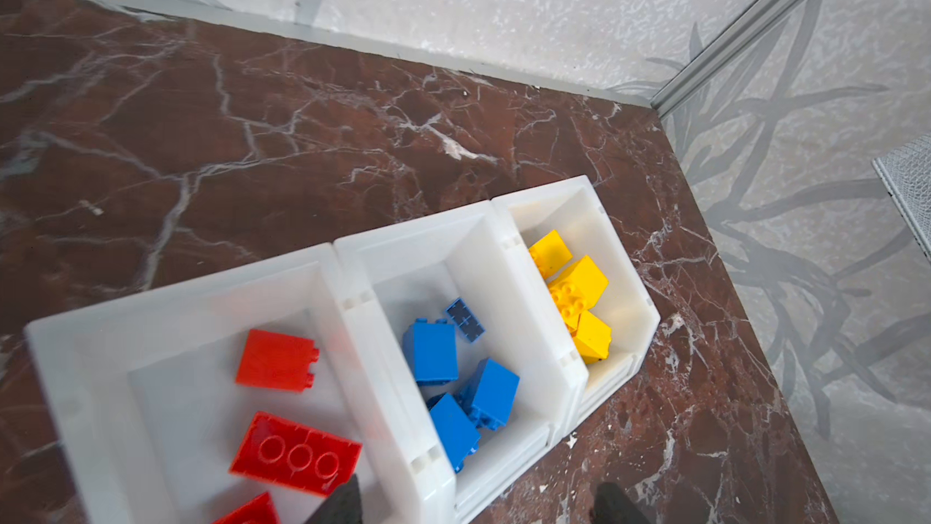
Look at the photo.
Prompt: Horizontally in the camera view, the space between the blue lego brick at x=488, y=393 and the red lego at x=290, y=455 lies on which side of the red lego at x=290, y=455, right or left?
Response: Right.

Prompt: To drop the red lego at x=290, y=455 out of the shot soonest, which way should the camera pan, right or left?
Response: Right.

